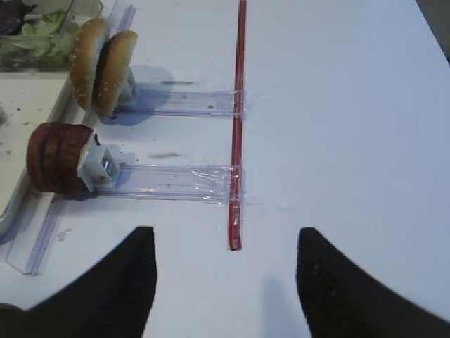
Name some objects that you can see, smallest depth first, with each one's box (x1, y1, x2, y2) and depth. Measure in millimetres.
1. brown bun: [26, 123, 56, 192], 290 mm
2. brown bun: [57, 125, 93, 193], 302 mm
3. brown bun: [70, 18, 108, 111], 315 mm
4. red stick: [228, 0, 247, 251], 316 mm
5. clear plastic channel: [6, 164, 241, 275], 320 mm
6. brown bun: [94, 31, 138, 115], 327 mm
7. white tray: [0, 73, 72, 236], 398 mm
8. clear plastic channel: [115, 84, 245, 119], 405 mm
9. green lettuce: [0, 11, 79, 70], 429 mm
10. clear plastic container: [0, 0, 103, 72], 433 mm
11. clear plastic channel: [108, 0, 136, 38], 509 mm

